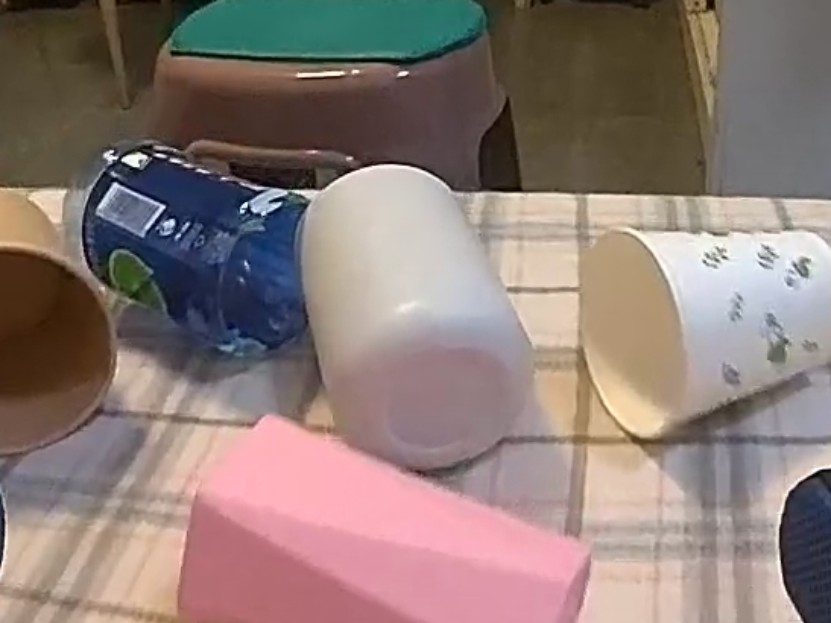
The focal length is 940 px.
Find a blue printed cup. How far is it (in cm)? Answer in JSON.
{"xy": [201, 260], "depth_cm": 34.6}
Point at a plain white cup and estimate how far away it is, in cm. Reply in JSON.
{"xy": [418, 313], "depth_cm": 29.1}
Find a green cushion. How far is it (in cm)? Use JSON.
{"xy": [328, 29], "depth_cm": 88.6}
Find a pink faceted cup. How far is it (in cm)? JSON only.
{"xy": [382, 581], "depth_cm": 21.1}
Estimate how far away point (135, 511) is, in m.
0.304
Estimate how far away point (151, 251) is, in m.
0.362
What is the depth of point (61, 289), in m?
0.394
